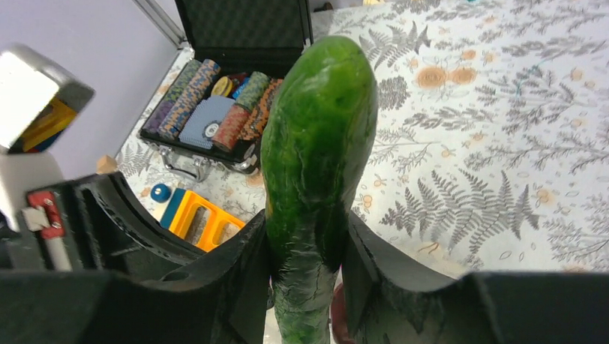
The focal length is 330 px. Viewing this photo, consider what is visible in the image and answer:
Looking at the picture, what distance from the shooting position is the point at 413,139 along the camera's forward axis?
417 millimetres

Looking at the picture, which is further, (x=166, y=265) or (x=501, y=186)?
(x=501, y=186)

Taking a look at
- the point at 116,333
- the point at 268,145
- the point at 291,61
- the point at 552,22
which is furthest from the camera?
the point at 291,61

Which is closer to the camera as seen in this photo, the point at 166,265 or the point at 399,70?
the point at 166,265

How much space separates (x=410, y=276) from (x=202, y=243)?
0.41 m

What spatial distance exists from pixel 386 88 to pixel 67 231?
432 mm

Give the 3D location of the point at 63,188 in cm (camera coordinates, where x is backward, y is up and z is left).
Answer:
(-13.9, -0.7, 10.4)

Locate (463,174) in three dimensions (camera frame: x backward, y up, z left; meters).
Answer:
(-0.368, -0.004, -0.182)

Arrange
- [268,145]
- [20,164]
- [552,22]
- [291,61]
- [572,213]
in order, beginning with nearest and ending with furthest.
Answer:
1. [268,145]
2. [20,164]
3. [572,213]
4. [552,22]
5. [291,61]

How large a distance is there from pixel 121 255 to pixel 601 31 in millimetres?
545

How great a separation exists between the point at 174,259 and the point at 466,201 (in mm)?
308

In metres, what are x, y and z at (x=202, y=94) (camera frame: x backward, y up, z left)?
(-0.611, 0.146, 0.192)

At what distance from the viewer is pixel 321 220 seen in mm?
91

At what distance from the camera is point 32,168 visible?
145 mm

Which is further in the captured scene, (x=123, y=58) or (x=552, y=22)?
(x=123, y=58)

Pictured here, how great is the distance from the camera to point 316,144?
0.227 ft

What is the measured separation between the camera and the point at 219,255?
9.0 centimetres

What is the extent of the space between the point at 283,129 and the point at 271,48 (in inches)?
21.43

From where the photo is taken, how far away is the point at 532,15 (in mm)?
437

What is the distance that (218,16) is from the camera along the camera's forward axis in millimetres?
605

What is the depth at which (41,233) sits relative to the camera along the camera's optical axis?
0.14 m

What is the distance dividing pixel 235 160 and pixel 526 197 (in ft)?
1.19

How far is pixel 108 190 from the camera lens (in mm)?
156
